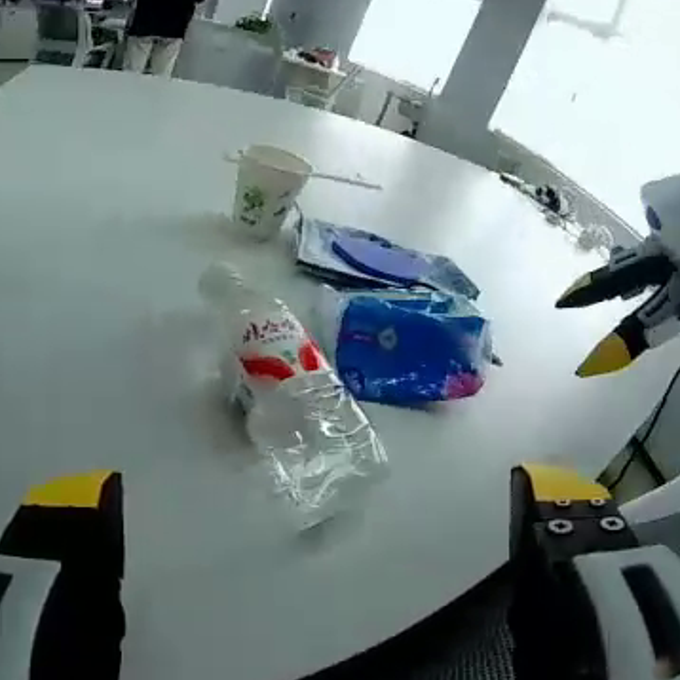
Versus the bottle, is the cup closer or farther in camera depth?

Farther.

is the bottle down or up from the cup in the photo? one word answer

Down.

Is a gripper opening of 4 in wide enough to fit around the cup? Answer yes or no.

Yes.

